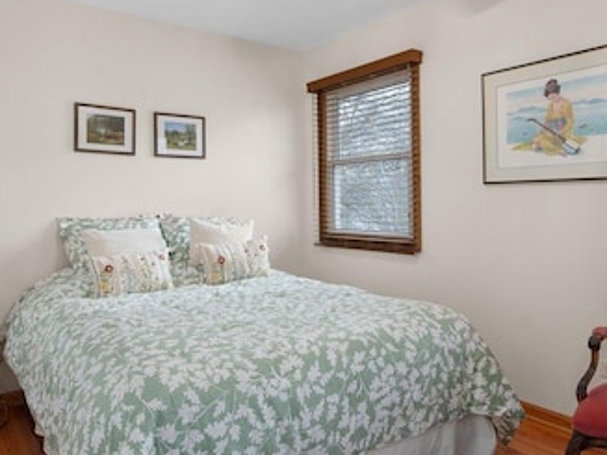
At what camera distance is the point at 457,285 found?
10.8ft

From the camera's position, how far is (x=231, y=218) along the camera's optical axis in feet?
13.2

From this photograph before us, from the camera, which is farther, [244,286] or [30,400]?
[244,286]

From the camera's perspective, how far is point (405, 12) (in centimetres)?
352

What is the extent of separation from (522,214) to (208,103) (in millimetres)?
2424

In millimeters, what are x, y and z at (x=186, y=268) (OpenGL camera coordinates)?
(-778, -262, -3355)

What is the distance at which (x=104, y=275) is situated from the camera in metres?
2.84

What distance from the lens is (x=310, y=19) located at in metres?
3.69

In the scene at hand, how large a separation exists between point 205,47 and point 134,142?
975mm

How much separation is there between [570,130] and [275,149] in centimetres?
235

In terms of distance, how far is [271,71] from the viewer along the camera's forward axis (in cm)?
429

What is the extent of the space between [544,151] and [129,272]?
8.00 ft

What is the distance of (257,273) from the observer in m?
3.37

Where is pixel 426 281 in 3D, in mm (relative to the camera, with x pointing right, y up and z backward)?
(835, -358, -3503)

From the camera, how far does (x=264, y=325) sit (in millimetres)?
2134

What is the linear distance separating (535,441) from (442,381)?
3.03 feet

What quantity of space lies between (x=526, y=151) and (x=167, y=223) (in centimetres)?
235

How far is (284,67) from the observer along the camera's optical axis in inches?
173

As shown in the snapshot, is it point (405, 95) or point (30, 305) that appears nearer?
point (30, 305)

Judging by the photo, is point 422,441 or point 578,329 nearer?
point 422,441

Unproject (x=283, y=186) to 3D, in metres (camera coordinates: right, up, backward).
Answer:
(-0.18, 0.37, -4.39)

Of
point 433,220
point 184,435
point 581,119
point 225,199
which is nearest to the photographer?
point 184,435

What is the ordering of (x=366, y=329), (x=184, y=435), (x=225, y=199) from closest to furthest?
(x=184, y=435) < (x=366, y=329) < (x=225, y=199)
